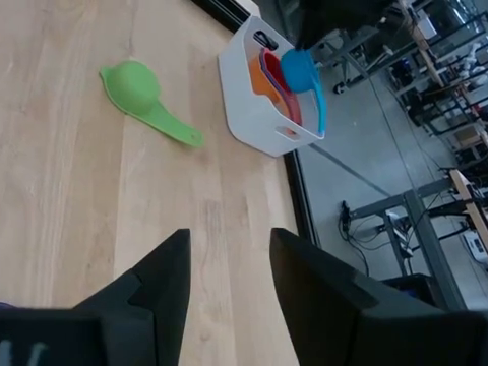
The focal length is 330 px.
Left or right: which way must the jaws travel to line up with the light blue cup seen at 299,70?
Should be right.

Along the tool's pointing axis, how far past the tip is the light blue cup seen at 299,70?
Looks like 16.6 inches.

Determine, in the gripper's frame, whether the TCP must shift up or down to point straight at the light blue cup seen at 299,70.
Move the gripper up.

